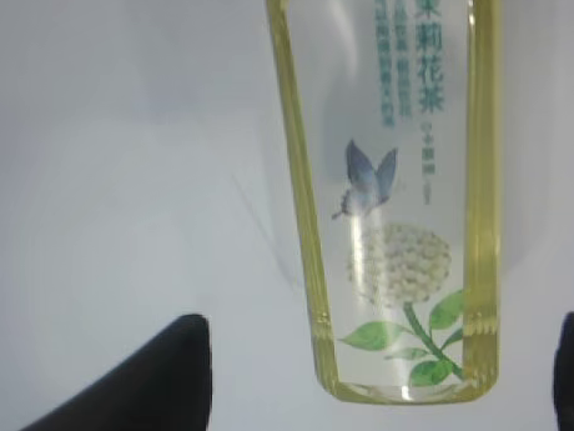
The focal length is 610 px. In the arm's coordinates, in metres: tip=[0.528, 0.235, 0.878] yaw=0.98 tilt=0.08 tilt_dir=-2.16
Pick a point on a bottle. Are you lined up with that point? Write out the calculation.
Bottle: pixel (381, 1)
Spot straight below the gripper: (395, 249)
Offset right in the image ~ -0.004 m
Offset up in the image ~ 0.064 m
Image right, in the arm's axes = (cos(yaw), sin(yaw)) = (cos(0.98), sin(0.98)) = (0.557, 0.830)
Image up, in the arm's axes = (-sin(yaw), cos(yaw)) = (-0.830, 0.557)
Move = offset right * image right + offset up * image up = -0.004 * (0.557, 0.830) + 0.064 * (-0.830, 0.557) = (-0.055, 0.032) m
New position = tip + move = (0.528, 0.235) + (-0.055, 0.032) = (0.473, 0.267) m
Length of the move = sqrt((-0.055)**2 + 0.032**2) = 0.064 m
Lined up (within 0.02 m)? 0.064 >= 0.02, so no
